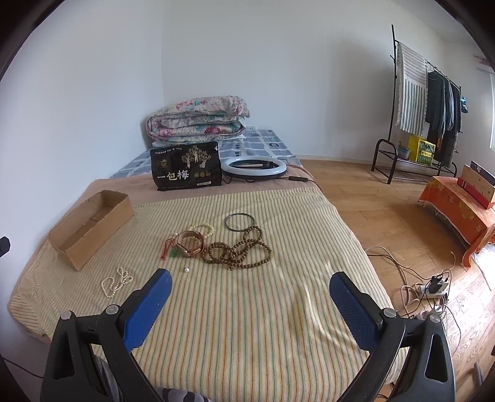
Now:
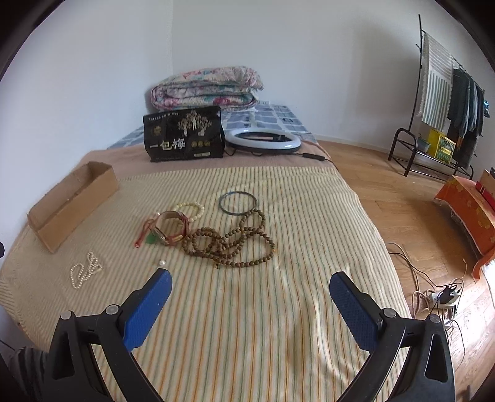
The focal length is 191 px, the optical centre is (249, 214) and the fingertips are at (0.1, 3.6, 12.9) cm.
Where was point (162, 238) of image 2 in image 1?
[185, 252]
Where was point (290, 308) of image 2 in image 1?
[288, 293]
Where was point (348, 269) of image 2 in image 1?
[329, 263]
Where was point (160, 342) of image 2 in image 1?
[192, 327]
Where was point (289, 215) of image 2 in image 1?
[280, 228]
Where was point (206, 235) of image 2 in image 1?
[219, 247]
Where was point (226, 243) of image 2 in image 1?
[235, 252]
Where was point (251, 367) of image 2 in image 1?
[264, 336]
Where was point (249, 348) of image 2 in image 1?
[261, 323]
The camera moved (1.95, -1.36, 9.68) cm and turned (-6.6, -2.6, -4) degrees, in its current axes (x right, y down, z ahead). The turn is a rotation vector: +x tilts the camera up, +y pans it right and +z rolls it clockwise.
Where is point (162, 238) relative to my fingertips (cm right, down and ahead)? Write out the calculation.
Same point in image 1: (185, 252)
Lens distortion: too large to triangulate
Depth by eye ≈ 26.7 cm
Right of the camera ≈ -13.2 cm
Down from the camera ≈ 3.7 cm
From the fingertips = (right, down, depth) - fingertips = (-13.2, 3.7, 26.7) - (0.1, 3.6, 12.9) = (-13.3, 0.1, 13.8) cm
Between the fingers? no
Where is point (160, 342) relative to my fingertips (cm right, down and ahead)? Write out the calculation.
Same point in image 1: (192, 327)
Lens distortion: too large to triangulate
Depth by eye ≈ 16.6 cm
Right of the camera ≈ -10.3 cm
Down from the camera ≈ 14.8 cm
From the fingertips = (right, down, depth) - fingertips = (-10.3, 14.8, 16.6) - (0.1, 3.6, 12.9) = (-10.4, 11.2, 3.7) cm
Between the fingers? no
